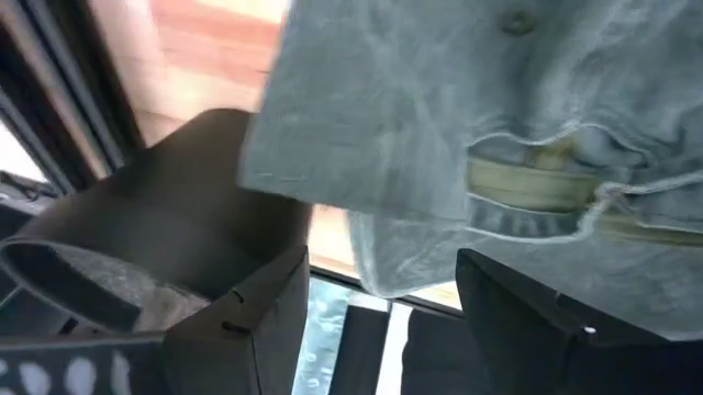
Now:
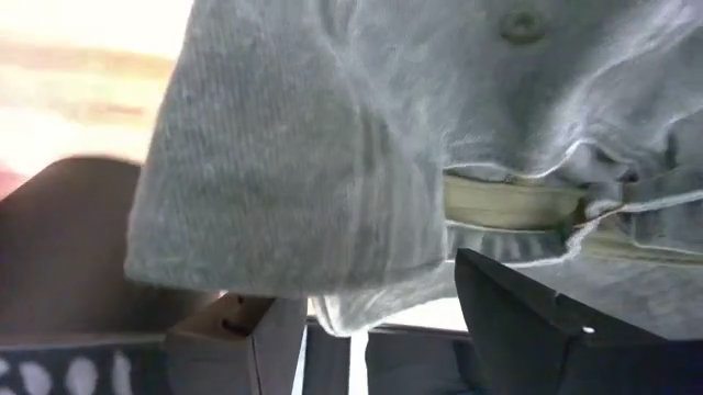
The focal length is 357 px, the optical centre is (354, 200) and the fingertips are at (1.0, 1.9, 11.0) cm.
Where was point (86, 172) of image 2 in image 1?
[220, 118]
